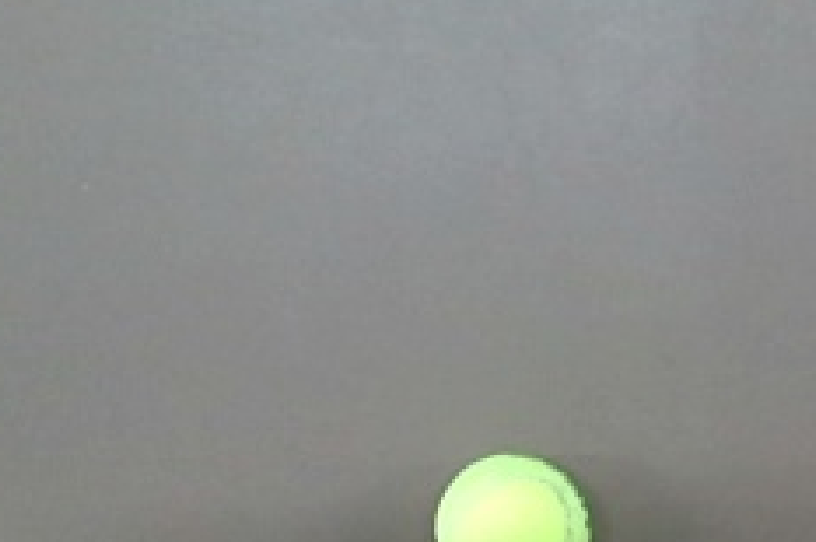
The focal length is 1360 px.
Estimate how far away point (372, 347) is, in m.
0.605
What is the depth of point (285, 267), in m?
0.599
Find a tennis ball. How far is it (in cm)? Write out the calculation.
Position in the image: (513, 529)
Edge pixels: (436, 531), (590, 531)
Size in pixels = 590 − 436 = 154 px
Real size ≈ 6.5 cm
Depth = focal length × real size / size in pixels = 1360 × 6.5 / 154 = 57.4 cm
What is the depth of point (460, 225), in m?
0.598
